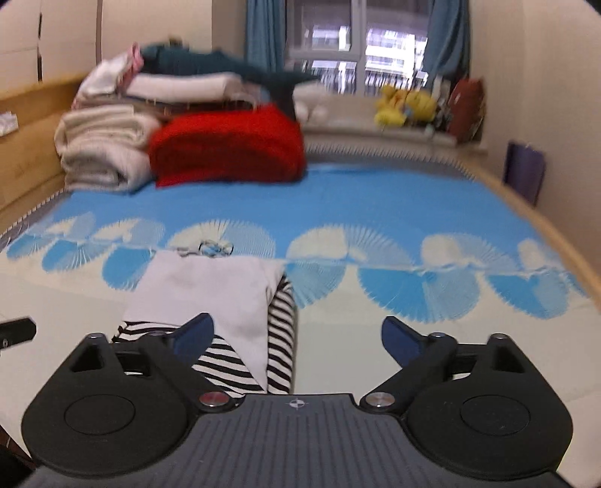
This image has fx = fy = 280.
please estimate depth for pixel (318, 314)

~0.48 m

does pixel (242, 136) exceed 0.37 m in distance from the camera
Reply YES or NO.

YES

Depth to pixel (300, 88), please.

~1.30 m

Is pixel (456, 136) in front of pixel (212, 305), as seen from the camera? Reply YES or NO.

NO

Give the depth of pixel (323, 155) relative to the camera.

~1.28 m

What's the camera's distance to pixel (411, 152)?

~1.33 m

